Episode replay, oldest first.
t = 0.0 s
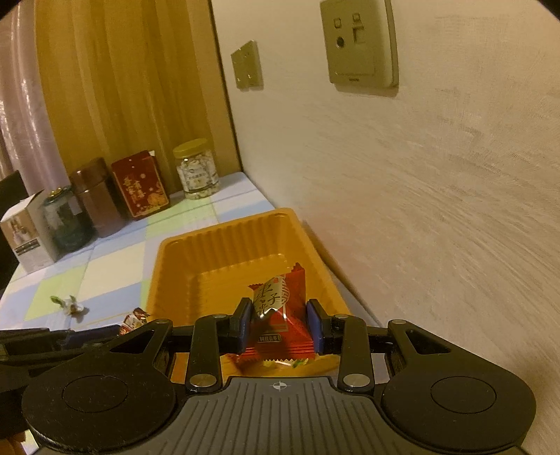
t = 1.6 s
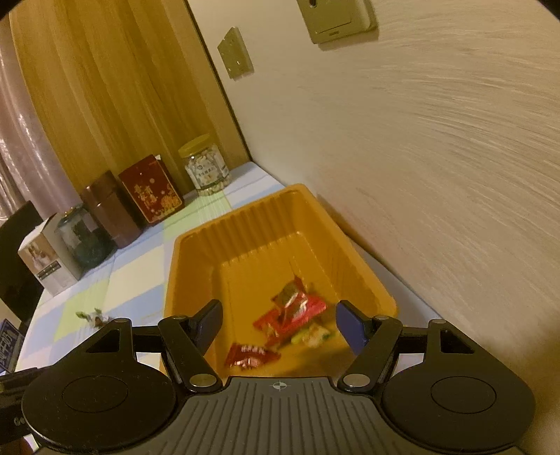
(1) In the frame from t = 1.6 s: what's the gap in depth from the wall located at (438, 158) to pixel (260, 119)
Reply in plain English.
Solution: The additional distance from the camera to pixel (260, 119), beyond the wall located at (438, 158), is 33.2 cm.
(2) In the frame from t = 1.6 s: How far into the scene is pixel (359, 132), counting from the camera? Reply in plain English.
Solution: Measured from the camera, pixel (359, 132) is 21.4 cm away.
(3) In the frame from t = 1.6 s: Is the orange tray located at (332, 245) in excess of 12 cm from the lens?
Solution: Yes
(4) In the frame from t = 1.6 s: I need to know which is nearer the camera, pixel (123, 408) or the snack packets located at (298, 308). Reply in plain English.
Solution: The nearer to the camera, of pixel (123, 408) and the snack packets located at (298, 308), is pixel (123, 408).
